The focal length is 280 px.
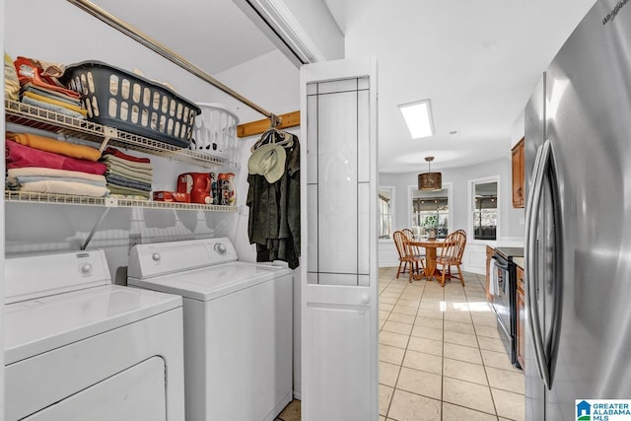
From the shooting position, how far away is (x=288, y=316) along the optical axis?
6.15 ft

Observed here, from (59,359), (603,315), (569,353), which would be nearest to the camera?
(603,315)

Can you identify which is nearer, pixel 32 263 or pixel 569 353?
pixel 569 353

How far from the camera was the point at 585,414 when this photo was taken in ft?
2.11

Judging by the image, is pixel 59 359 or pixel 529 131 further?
pixel 529 131

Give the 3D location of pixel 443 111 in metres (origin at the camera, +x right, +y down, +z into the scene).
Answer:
(1.49, -1.15, 3.23)

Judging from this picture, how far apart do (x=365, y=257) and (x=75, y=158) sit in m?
1.49

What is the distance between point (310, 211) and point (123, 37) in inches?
66.3

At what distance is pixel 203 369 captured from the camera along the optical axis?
1.29m

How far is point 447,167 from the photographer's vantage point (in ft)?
21.9

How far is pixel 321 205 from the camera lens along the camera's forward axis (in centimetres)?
152

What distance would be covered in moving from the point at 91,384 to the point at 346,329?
1055 millimetres

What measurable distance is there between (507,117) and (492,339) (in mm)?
2578

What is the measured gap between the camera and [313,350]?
150 centimetres

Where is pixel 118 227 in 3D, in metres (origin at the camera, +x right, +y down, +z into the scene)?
(-1.23, 0.11, 1.74)

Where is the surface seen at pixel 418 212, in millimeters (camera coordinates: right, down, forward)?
(2702, 52, 7262)

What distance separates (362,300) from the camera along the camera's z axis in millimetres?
1428

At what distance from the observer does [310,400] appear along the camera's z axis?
4.88ft

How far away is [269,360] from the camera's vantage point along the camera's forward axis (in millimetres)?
1682

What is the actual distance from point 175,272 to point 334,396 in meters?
1.16

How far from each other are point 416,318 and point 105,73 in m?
3.67

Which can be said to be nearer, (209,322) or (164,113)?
(209,322)

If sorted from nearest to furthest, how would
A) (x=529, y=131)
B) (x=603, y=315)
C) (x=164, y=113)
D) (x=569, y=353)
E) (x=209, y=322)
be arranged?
(x=603, y=315) → (x=569, y=353) → (x=529, y=131) → (x=209, y=322) → (x=164, y=113)
